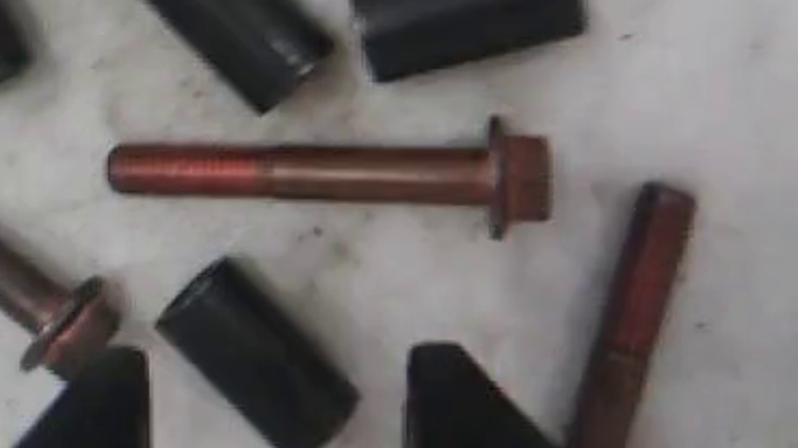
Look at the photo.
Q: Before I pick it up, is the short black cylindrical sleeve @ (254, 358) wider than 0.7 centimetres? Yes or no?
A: yes
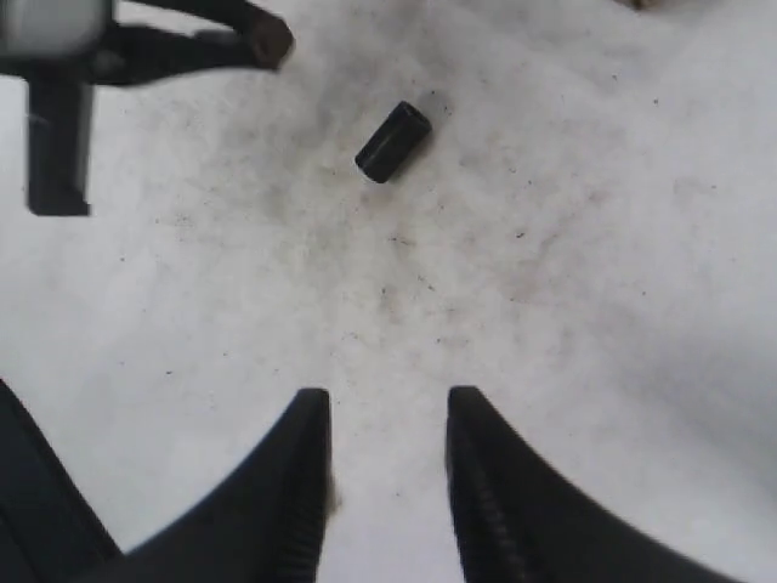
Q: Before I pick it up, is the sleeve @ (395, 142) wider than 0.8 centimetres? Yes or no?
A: yes
